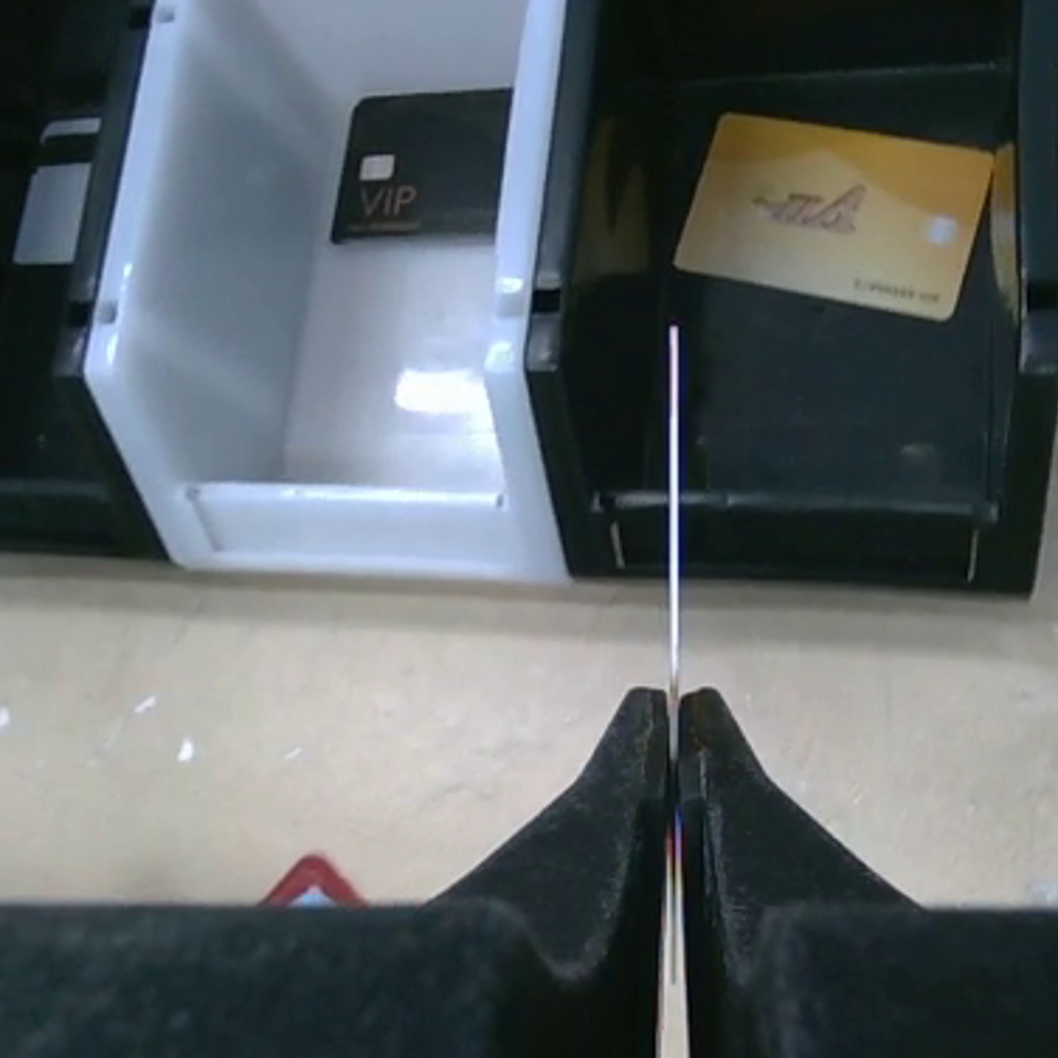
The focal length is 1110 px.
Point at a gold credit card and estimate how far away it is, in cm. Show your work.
Position in the image: (817, 212)
Opposite edges: (699, 184), (972, 238)
Apparent span = √((972 − 699)² + (238 − 184)²) = 278 px
Physical span ≈ 8.5 cm
Distance = focal length × physical span / apparent span = 1110 × 8.5 / 278 = 33.9 cm
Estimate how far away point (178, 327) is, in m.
0.302
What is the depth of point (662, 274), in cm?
33.2
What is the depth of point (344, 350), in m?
0.356
